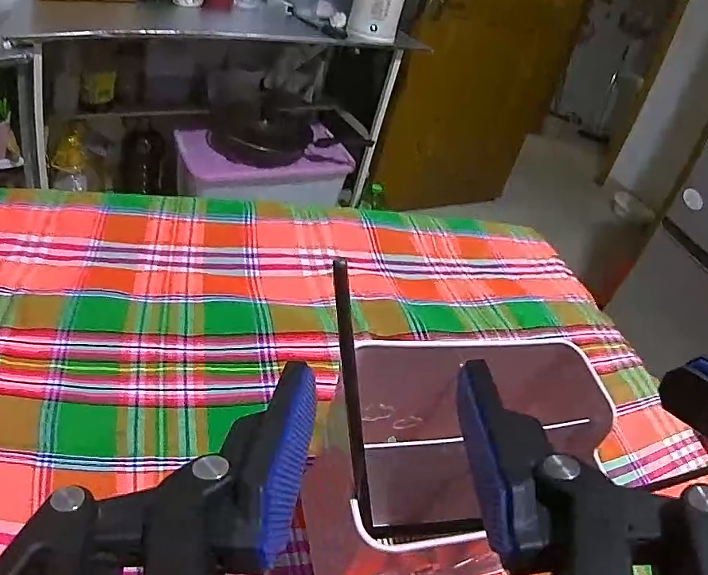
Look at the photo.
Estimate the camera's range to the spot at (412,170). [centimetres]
Approximately 183.2 centimetres.
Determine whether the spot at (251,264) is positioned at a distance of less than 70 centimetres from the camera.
Yep.
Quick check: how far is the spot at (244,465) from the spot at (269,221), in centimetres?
Approximately 47.2 centimetres.
